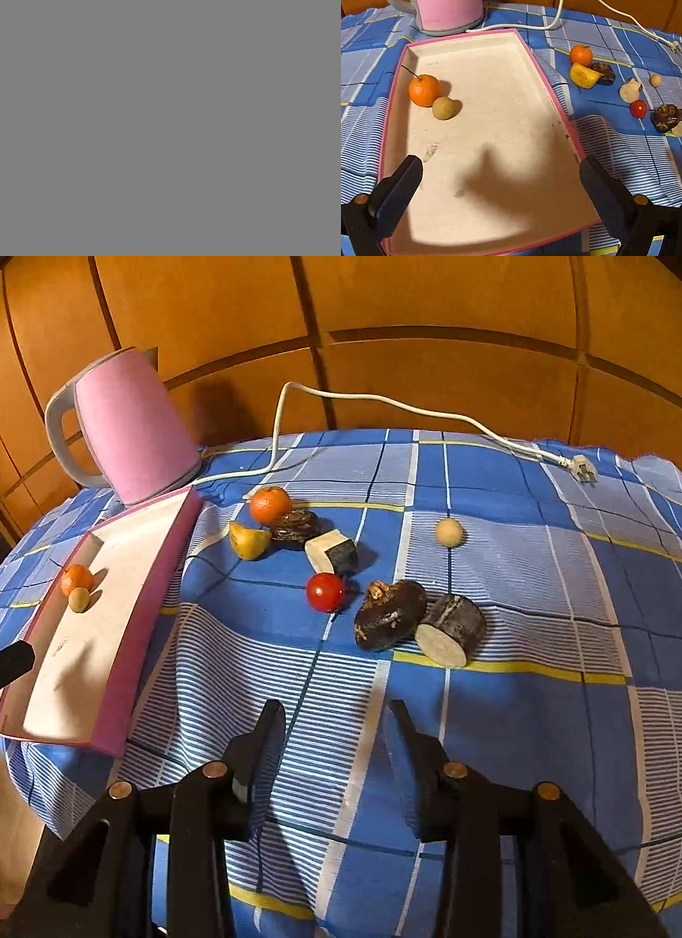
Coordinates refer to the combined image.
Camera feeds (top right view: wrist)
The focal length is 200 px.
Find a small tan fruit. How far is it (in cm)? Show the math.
Location: (442, 107)
Edge pixels: (443, 96), (443, 120)
Apparent span = 120 - 96 = 24 px
True span: about 2.6 cm
Distance = focal length * true span / apparent span = 200 * 2.6 / 24 = 21.7 cm
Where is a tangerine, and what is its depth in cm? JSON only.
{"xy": [424, 90], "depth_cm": 22.2}
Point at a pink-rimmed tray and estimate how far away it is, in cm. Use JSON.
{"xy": [559, 111], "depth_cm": 20.6}
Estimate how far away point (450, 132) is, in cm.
21.6
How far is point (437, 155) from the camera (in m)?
0.20
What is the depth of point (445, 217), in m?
0.15
